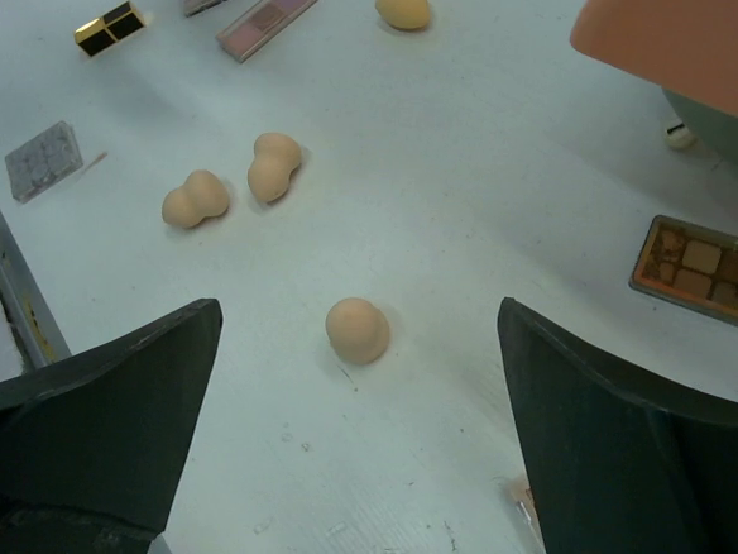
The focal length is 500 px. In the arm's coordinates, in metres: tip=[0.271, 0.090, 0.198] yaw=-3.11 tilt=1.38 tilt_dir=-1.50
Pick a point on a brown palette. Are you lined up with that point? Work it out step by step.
Brown palette: pixel (717, 275)
Spot straight below the gripper: (429, 420)
Gap right in the image ≈ 0.180 m
Gap up in the image ≈ 0.076 m
Image right, in the arm's axes = (cos(yaw), sin(yaw)) = (cos(-3.11), sin(-3.11)) = (-1.000, -0.032)
Image up, in the arm's axes = (-sin(yaw), cos(yaw)) = (0.032, -1.000)
Move = gap right × image right + gap up × image up = 0.180 × (-1.000, -0.032) + 0.076 × (0.032, -1.000) = (-0.178, -0.082) m
New position = tip + move = (0.271, 0.090) + (-0.178, -0.082) = (0.093, 0.008) m
Distance to move = √((-0.178)² + (-0.082)²) = 0.196 m
Lined up (within 0.02 m)? 0.196 ≥ 0.02, so no
